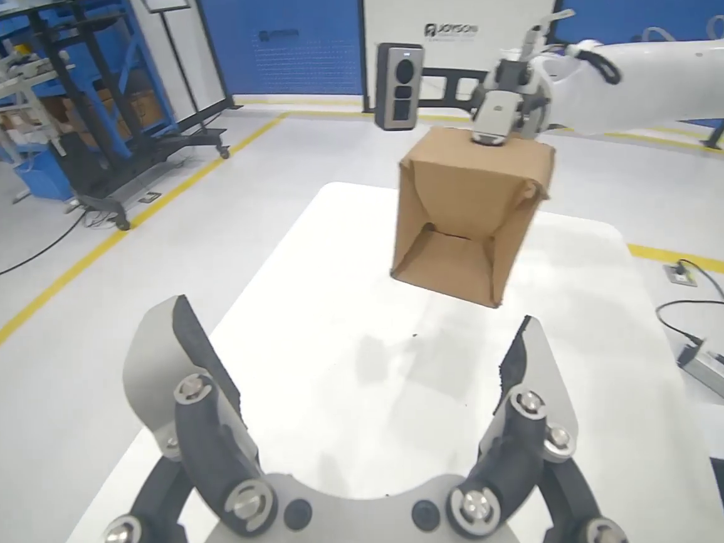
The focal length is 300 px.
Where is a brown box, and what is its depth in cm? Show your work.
Pixel: (468, 202)
Opposite edges: (441, 292), (483, 145)
Apparent size = √((483 − 441)² + (292 − 145)²) = 153 px
Physical size ≈ 9.2 cm
Depth = focal length × physical size / apparent size = 300 × 9.2 / 153 = 18.0 cm
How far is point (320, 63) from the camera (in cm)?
255.6
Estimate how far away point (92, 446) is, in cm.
88.1
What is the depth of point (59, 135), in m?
1.51
